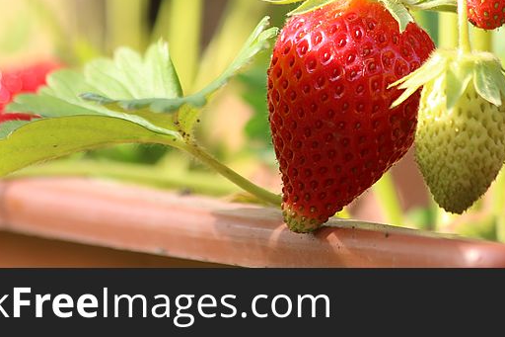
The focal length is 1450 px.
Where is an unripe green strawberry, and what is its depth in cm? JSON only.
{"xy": [461, 125], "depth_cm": 23.8}
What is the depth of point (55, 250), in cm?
34.9
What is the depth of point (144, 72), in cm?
27.2
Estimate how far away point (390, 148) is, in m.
0.251
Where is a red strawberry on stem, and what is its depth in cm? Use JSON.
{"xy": [346, 80], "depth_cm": 24.5}
